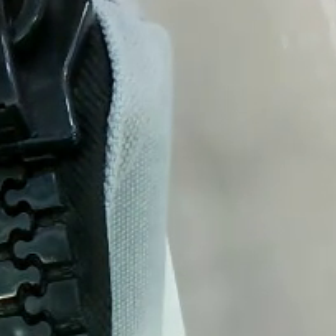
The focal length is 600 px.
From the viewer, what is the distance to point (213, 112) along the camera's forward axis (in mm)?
192

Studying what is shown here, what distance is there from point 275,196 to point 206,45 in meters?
0.05

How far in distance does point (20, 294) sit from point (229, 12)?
137mm

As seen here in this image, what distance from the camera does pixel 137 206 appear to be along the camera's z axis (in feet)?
0.34

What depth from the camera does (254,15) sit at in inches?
7.55

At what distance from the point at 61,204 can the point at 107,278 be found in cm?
1.4

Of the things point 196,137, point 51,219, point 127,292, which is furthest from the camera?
point 196,137

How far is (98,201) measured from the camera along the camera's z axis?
0.09 meters

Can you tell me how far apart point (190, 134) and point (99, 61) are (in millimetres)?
101

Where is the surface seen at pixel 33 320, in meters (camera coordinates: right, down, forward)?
(-0.018, 0.021, 0.079)

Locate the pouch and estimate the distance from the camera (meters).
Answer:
(136, 150), 0.098 meters

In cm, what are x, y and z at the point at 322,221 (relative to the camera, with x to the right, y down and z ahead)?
(5.3, 1.7, 19.9)

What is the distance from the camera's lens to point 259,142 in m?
0.20

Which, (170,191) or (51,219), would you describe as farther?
(170,191)

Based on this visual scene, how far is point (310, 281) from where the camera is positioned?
200mm

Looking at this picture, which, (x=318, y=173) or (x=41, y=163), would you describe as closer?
(x=41, y=163)

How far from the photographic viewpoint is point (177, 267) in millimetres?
193

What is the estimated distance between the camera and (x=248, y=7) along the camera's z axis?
0.19m
